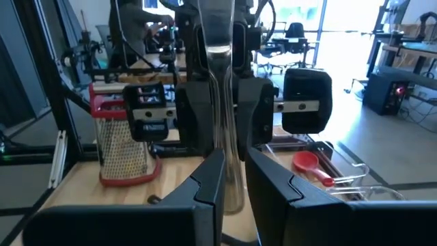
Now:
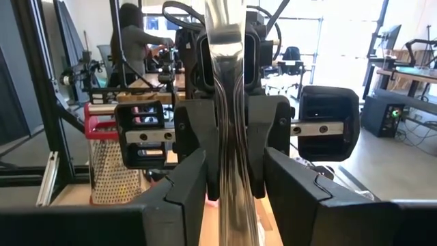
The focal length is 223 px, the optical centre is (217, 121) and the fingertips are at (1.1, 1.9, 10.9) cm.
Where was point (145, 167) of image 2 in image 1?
[150, 140]
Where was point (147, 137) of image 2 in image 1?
[152, 114]
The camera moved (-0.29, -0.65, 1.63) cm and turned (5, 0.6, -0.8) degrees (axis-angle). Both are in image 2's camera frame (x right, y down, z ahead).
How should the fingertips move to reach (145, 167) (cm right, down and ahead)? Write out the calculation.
Match in image 1: (150, 140)
Lens distortion: small
With the camera's turn undone = (150, 140) rotated by (-5, -0.6, 0.8) degrees = (146, 159)
Disparity in y = 159 − 167 = -8 px, too small to triangulate
Estimated depth ≈ 19.3 cm
Right of the camera = (x − centre x) × depth ÷ focal length = (145 − 217) × 19.3 ÷ 223 = -6.2 cm
Down from the camera = (y − centre y) × depth ÷ focal length = (167 − 121) × 19.3 ÷ 223 = 4.0 cm
Offset = (right, down, depth) − fingertips = (-6.2, 4.0, 19.3) − (1.1, 1.9, 10.9) = (-7.3, 2.1, 8.4) cm
If I closed now, would that point be between the fingertips? no
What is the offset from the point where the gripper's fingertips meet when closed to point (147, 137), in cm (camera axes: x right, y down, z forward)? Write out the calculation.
Match in image 1: (152, 114)
Lens distortion: small
With the camera's turn undone = (152, 114) rotated by (-5, -0.6, 0.8) degrees = (149, 133)
Disparity in y = 133 − 137 = -4 px, too small to triangulate
Estimated depth ≈ 17.9 cm
Right of the camera = (x − centre x) × depth ÷ focal length = (147 − 217) × 17.9 ÷ 223 = -5.6 cm
Down from the camera = (y − centre y) × depth ÷ focal length = (137 − 121) × 17.9 ÷ 223 = 1.3 cm
Offset = (right, down, depth) − fingertips = (-5.6, 1.3, 17.9) − (1.1, 1.9, 10.9) = (-6.7, -0.6, 7.0) cm
If I closed now, would that point be between the fingertips? no
